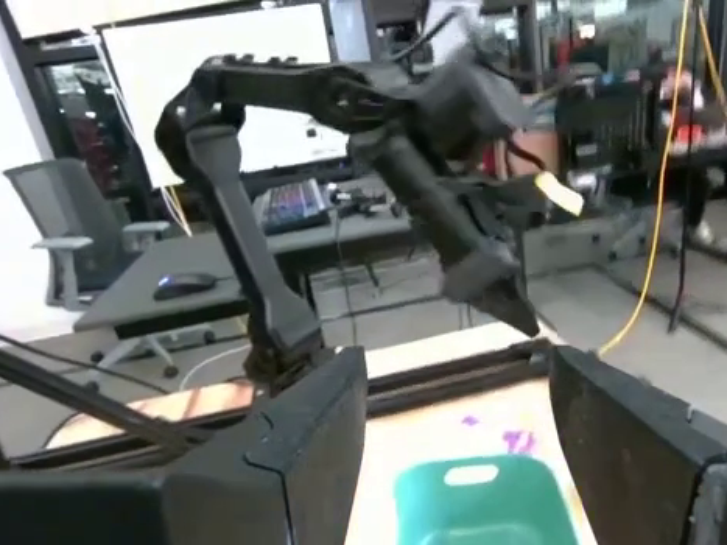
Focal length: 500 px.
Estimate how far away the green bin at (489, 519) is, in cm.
43.8
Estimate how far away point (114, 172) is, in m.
3.251
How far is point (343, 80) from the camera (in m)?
0.416
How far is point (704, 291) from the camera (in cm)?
275.6
